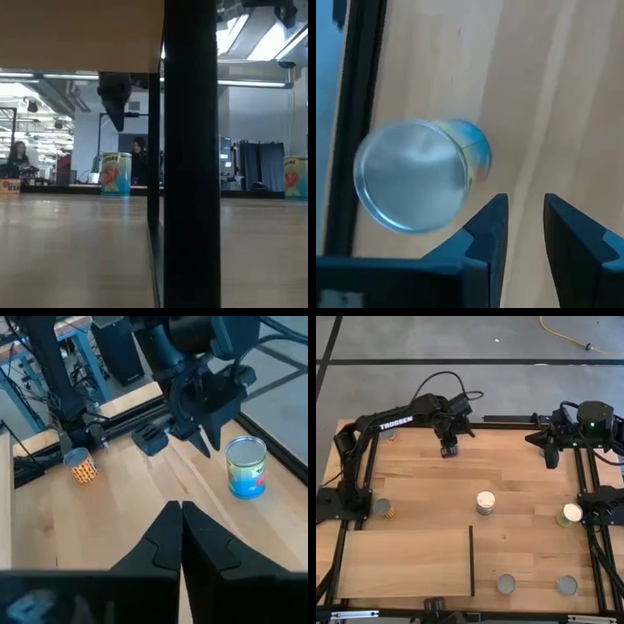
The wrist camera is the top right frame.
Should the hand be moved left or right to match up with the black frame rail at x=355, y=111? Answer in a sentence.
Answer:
For alignment with the black frame rail at x=355, y=111, the direction of travel is left.
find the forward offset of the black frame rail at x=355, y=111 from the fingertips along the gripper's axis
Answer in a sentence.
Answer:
In the pointing direction, the distance still to close between the jaws and the black frame rail at x=355, y=111 is 14.7 centimetres.
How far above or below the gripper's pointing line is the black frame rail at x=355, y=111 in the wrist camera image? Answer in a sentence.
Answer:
The gripper's vertical error to the black frame rail at x=355, y=111, expressed in its own frame, is 1.0 centimetres up.
